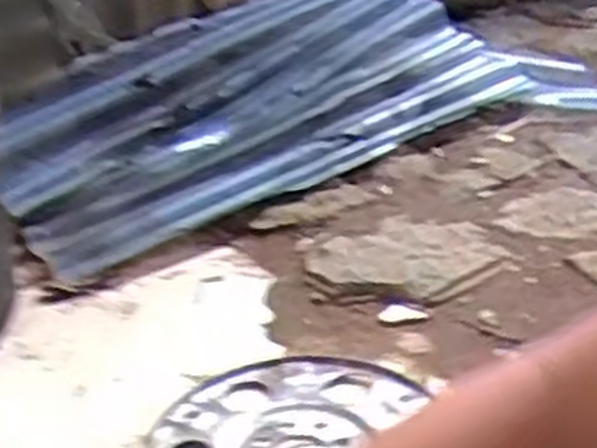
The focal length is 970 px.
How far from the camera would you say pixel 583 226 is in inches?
46.73

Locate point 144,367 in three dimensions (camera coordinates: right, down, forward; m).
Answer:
(-0.159, 0.148, 1.004)

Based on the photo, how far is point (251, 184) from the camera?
1.31 metres

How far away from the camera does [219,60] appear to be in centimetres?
148.7

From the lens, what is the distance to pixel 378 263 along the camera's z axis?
3.647ft

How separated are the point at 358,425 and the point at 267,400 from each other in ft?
0.31

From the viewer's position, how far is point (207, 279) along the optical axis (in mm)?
1172

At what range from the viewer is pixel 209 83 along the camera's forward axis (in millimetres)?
1467

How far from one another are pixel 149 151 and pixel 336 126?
0.904 feet

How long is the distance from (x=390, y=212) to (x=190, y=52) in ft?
1.38

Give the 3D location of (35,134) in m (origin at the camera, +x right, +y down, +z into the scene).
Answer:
(-0.355, -0.121, 1.313)

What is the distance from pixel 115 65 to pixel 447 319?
0.66 m

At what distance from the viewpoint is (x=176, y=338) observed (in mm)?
1049

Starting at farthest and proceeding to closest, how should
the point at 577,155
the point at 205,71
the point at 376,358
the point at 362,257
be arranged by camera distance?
the point at 205,71, the point at 577,155, the point at 362,257, the point at 376,358

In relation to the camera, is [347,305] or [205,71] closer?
[347,305]

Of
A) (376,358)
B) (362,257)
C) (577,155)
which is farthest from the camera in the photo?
(577,155)

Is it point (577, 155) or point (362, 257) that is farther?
point (577, 155)

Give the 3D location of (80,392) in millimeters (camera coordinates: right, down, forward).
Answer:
(-220, 170, 986)

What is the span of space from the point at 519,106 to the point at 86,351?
30.84 inches

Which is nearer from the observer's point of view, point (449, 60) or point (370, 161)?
point (370, 161)

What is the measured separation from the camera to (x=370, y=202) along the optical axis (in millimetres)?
1307

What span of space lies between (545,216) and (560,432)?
0.88 m

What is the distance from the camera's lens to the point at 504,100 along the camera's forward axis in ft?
4.90
